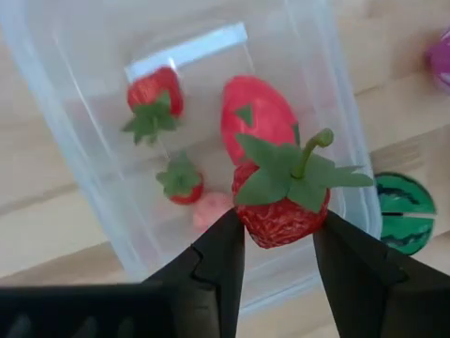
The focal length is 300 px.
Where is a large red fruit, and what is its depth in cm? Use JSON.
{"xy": [278, 222], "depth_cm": 8.5}
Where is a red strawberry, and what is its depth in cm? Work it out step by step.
Location: (156, 103)
Edges: (137, 80), (163, 130)
Size in pixels = sqrt((163 - 137)^2 + (130 - 80)^2) = 56 px
Real size ≈ 3.1 cm
Distance = focal length * real size / size in pixels = 300 * 3.1 / 56 = 16.6 cm
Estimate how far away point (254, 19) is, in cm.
20.1
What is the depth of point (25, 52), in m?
0.183
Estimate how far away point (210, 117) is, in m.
0.210
